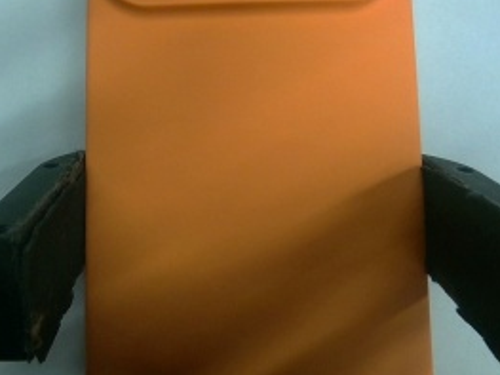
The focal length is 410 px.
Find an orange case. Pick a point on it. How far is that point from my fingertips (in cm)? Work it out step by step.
Where the fingertips would meet: at (250, 178), depth ~ 11.4 cm
Orange case: at (255, 269), depth ~ 8.3 cm
Ahead = object depth - fingertip depth = 8.3 - 11.4 = -3.1 cm
Right of the fingertips ~ -0.1 cm
Down from the fingertips ~ 1.6 cm
Straight-line distance = sqrt(ahead**2 + right**2 + down**2) = sqrt((-3.1)**2 + (-0.1)**2 + 1.6**2) = 3.5 cm
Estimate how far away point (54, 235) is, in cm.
7.0
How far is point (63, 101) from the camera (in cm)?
11.0
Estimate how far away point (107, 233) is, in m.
0.083
